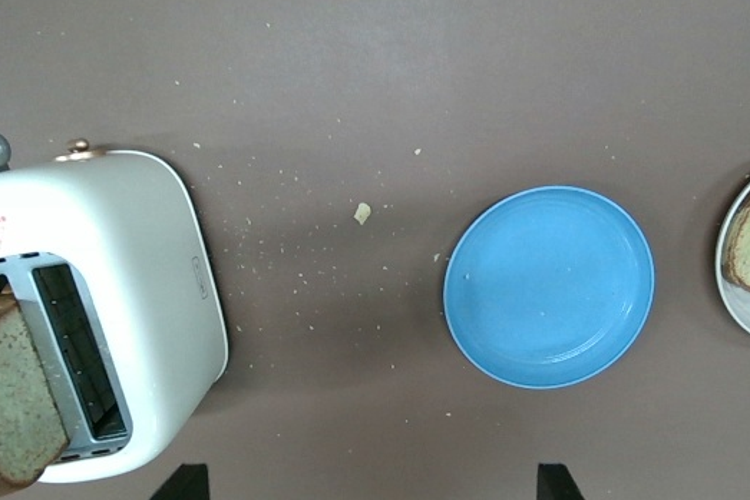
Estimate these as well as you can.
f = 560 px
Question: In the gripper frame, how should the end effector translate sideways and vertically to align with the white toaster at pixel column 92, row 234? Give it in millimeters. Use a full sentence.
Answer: Aligning the claw with the white toaster at pixel column 92, row 234 in gripper coordinates takes 192 mm left and 65 mm up.

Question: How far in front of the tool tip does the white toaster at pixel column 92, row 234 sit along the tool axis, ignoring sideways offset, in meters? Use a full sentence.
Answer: The fingertips would draw even with the white toaster at pixel column 92, row 234 after a forward move of 0.192 m.

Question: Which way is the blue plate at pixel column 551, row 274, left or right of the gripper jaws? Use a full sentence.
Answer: To line up with the blue plate at pixel column 551, row 274, the gripper must shift right.

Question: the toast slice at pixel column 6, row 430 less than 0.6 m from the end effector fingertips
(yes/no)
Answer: Yes.

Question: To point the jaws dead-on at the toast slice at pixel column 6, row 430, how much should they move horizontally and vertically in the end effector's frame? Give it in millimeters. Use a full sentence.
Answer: The in-plane displacement from the gripper axis to the toast slice at pixel column 6, row 430 amounts to 234 mm left and 52 mm down.

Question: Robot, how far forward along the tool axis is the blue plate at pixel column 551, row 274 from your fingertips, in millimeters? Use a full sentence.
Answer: Only counting the approach direction, the blue plate at pixel column 551, row 274 is forward of the fingertip plane by 369 mm.

